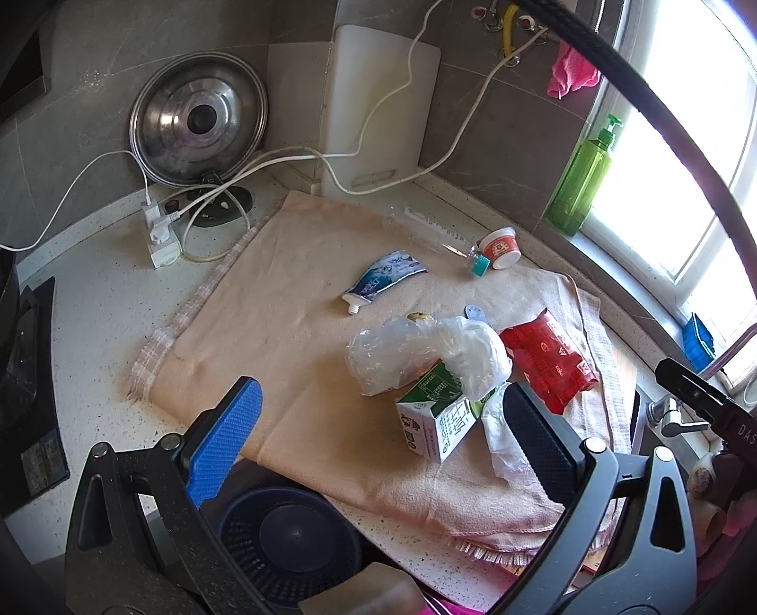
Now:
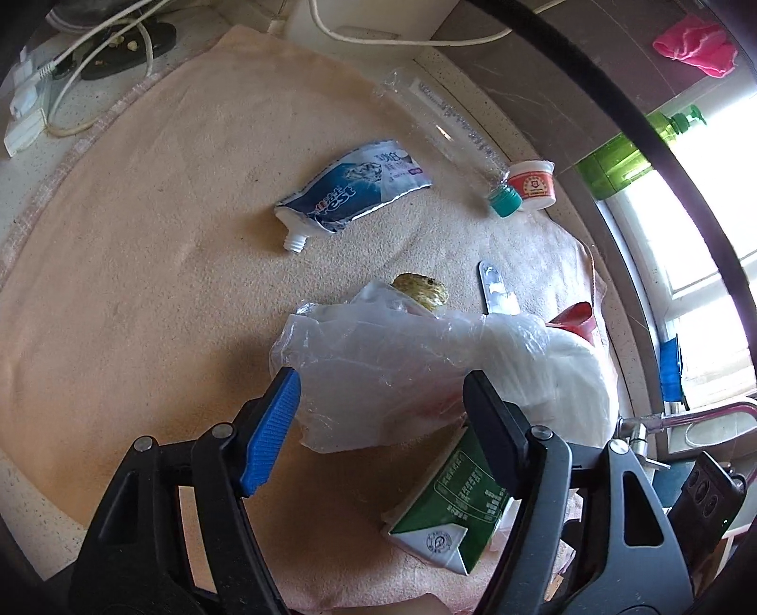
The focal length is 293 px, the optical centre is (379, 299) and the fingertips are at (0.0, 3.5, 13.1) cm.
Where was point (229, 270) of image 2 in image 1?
[323, 324]
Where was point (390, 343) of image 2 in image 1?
[397, 338]
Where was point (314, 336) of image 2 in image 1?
[365, 339]
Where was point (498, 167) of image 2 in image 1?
[469, 245]
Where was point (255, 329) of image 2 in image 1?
[338, 347]
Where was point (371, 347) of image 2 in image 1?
[389, 341]
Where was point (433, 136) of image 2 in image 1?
[426, 239]
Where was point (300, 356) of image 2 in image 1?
[358, 349]
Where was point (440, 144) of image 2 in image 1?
[432, 243]
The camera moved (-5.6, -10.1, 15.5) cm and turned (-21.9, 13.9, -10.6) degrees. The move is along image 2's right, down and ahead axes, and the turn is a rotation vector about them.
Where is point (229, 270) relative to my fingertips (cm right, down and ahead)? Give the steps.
Same point in image 1: (323, 324)
Lens distortion: large, but it mostly cancels out here
Corrected for the turn = (323, 324) rotated by (21.9, -13.9, 10.6) degrees = (246, 187)
Parallax in y = 187 − 270 = -83 px
Pixels from centre = 187 − 299 = -112 px
Depth = (focal length × move down − pixels from centre × move ahead) / parallax = (293 × (-10.1) − (-112) × 15.5) / (-83) = (-2959.3 − (-1736)) / (-83) = -1223.3 / (-83) = 14.7 cm
Right of the camera ≈ -8.4 cm
Down from the camera ≈ -1.6 cm
Offset = (right, down, depth) − fingertips = (-8.4, -1.6, 14.7) − (0.0, 3.5, 13.1) = (-8.4, -5.1, 1.6) cm
Would the fingertips close on that exact spot? no
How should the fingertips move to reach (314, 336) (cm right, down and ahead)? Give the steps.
Same point in image 1: (365, 339)
Lens distortion: small
Corrected for the turn = (365, 339) rotated by (21.9, -13.9, 10.6) degrees = (293, 214)
Parallax in y = 214 − 336 = -122 px
Pixels from centre = 214 − 299 = -85 px
Depth = (focal length × move down − pixels from centre × move ahead) / parallax = (293 × (-10.1) − (-85) × 15.5) / (-122) = (-2959.3 − (-1317.5)) / (-122) = -1641.8 / (-122) = 13.5 cm
Right of the camera = (x − centre x) × depth / focal length = (314 − 379) × 13.5 / 293 = -3.0 cm
Down from the camera = (y − centre y) × depth / focal length = (336 − 299) × 13.5 / 293 = 1.7 cm
Offset = (right, down, depth) − fingertips = (-3.0, 1.7, 13.5) − (0.0, 3.5, 13.1) = (-3.0, -1.8, 0.4) cm
Would the fingertips close on that exact spot? maybe
